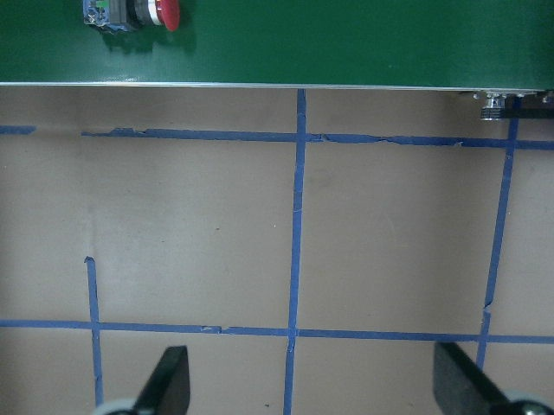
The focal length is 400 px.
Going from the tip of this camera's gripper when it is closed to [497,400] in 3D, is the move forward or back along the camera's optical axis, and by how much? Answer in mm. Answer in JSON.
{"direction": "back", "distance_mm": 50}

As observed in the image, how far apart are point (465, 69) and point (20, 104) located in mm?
471

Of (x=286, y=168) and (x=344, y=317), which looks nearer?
(x=286, y=168)

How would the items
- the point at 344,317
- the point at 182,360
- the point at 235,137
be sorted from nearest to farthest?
the point at 182,360
the point at 235,137
the point at 344,317

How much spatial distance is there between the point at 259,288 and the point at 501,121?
33.9 cm

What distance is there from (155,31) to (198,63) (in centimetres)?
4.8

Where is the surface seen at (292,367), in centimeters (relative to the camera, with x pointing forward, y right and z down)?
(50.8, 1.3, 20.6)

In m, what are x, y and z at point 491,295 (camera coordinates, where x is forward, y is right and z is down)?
(0.487, 0.255, 0.111)

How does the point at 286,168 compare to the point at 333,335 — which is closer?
the point at 286,168

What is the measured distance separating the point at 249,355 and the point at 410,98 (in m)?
0.365

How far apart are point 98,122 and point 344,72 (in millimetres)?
279

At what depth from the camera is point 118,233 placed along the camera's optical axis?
1.561 ft

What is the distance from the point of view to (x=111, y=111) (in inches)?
17.67

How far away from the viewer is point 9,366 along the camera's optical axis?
1.681ft

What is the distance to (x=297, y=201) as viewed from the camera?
46.7 centimetres

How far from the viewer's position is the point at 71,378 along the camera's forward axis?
0.515 metres

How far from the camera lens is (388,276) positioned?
48.3 cm

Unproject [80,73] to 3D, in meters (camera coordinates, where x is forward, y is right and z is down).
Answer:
(0.374, -0.190, -0.123)

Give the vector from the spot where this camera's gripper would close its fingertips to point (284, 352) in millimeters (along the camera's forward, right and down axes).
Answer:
(345, -8, 126)

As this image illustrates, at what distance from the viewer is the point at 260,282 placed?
0.486 meters

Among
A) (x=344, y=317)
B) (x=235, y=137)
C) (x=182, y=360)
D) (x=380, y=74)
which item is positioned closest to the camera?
(x=182, y=360)

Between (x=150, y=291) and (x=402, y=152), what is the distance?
1.128 ft

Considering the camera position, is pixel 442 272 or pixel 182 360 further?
pixel 442 272

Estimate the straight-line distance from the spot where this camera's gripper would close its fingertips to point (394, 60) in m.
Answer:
0.299

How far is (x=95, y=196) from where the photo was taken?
468 mm

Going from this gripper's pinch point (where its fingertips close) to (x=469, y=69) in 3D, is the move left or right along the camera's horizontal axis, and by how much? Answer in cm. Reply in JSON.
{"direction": "right", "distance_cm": 16.2}

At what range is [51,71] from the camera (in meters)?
0.374
